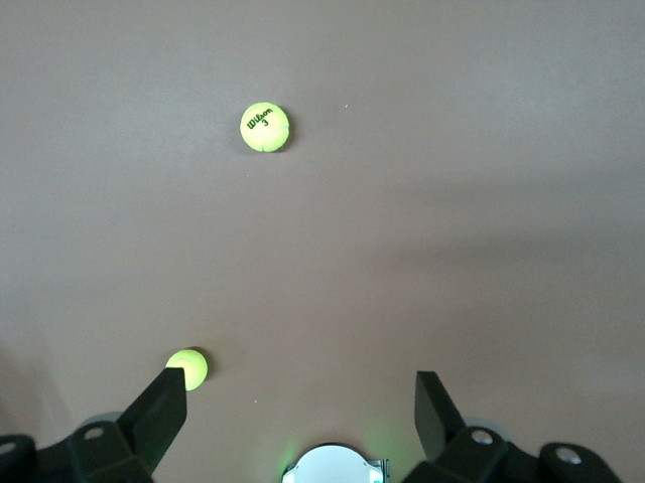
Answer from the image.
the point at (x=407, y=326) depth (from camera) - 0.66 m
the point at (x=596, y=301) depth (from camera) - 0.65 m
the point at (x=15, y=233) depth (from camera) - 0.64 m
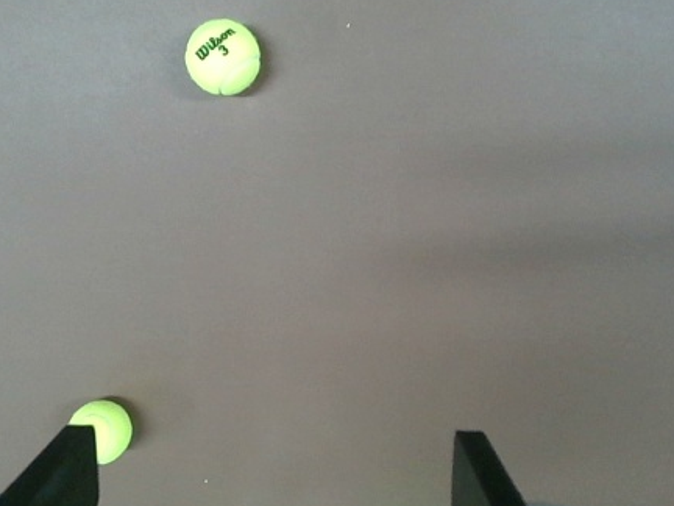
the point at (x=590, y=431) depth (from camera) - 0.70 m
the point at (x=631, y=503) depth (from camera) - 0.72 m
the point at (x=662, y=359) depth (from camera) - 0.68 m
